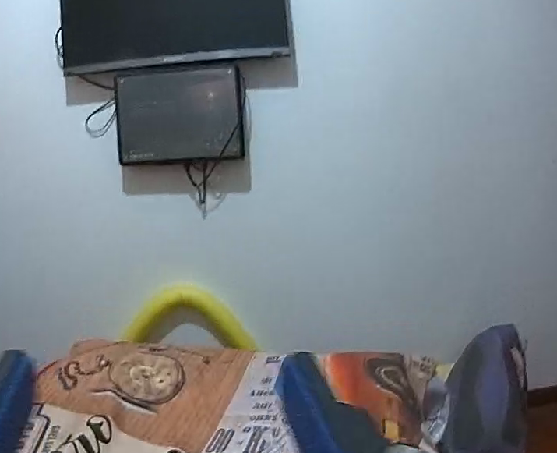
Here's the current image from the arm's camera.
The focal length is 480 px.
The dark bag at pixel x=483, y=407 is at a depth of 1.376 m.
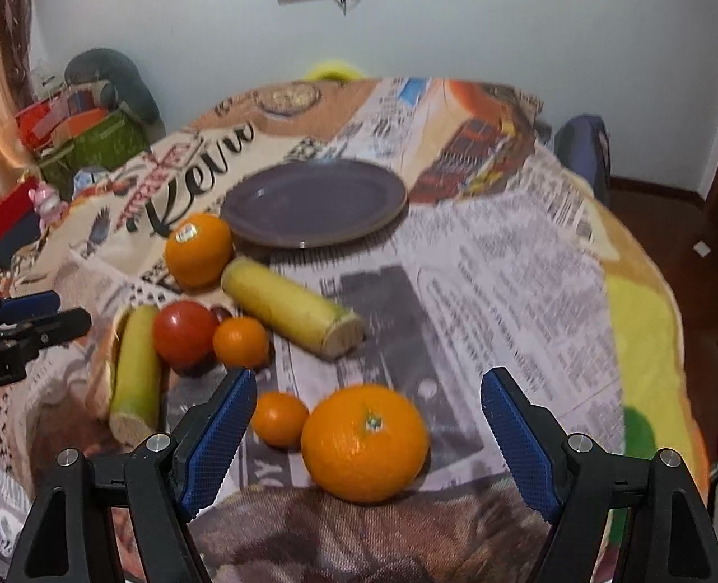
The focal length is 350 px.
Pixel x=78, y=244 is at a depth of 0.353 m.
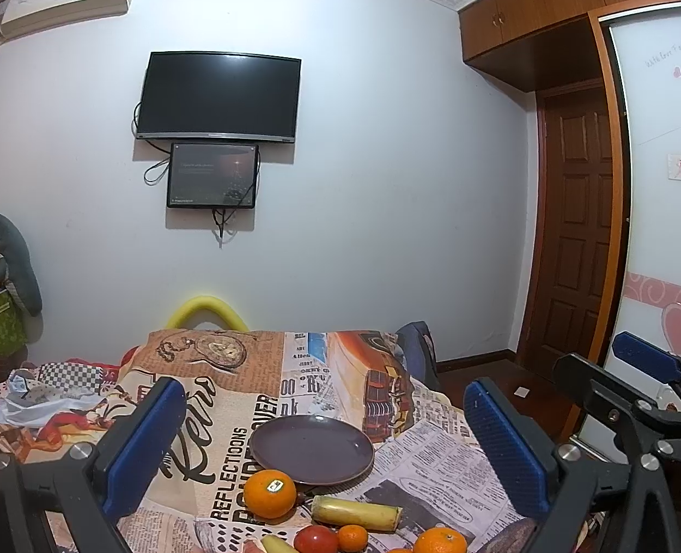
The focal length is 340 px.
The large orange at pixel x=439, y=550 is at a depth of 0.259 m.
